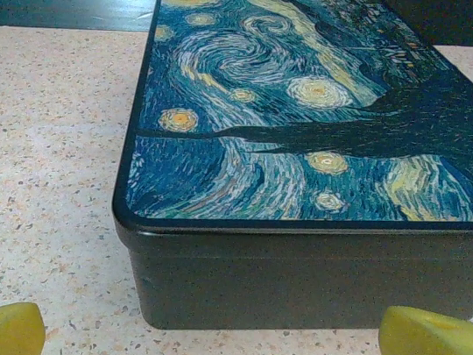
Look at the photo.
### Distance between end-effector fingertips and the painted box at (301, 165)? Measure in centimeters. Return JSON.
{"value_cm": 7.0}

